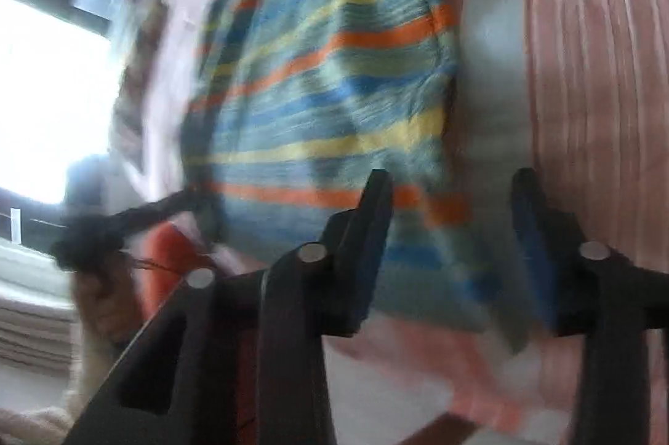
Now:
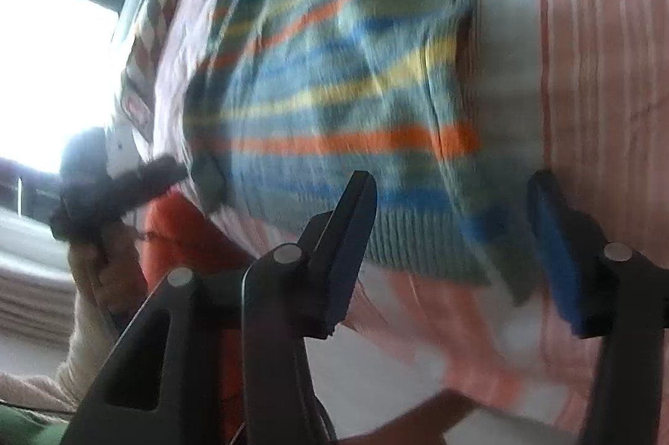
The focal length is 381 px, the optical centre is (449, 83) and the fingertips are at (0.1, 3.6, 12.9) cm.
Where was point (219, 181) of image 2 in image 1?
[214, 221]
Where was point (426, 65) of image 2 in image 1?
[414, 132]
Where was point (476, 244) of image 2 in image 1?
[473, 299]
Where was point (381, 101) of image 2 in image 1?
[371, 160]
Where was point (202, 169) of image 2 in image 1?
[197, 207]
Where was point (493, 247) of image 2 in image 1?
[490, 306]
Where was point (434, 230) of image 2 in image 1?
[432, 285]
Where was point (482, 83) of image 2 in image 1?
[471, 147]
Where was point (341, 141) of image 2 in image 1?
[333, 195]
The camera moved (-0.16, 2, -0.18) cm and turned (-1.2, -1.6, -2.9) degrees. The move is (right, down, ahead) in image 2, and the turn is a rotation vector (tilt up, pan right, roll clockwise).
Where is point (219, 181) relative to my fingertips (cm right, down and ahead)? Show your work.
Match in image 1: (214, 221)
Lens distortion: too large to triangulate
Estimated depth ≈ 27.6 cm
Right of the camera ≈ -19.8 cm
Down from the camera ≈ 8.4 cm
From the fingertips = (right, down, depth) - fingertips = (-19.8, 8.4, 27.6) - (0.1, 3.6, 12.9) = (-19.9, 4.8, 14.7) cm
Would closing now pinch that exact spot? no
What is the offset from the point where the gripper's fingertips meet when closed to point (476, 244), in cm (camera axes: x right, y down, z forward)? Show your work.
Match in image 1: (473, 299)
Lens distortion: too large to triangulate
Estimated depth ≈ 12.7 cm
Right of the camera ≈ 0.9 cm
Down from the camera ≈ 5.8 cm
From the fingertips = (right, down, depth) - fingertips = (0.9, 5.8, 12.7) - (0.1, 3.6, 12.9) = (0.8, 2.2, -0.2) cm
Would closing now pinch that exact spot? no
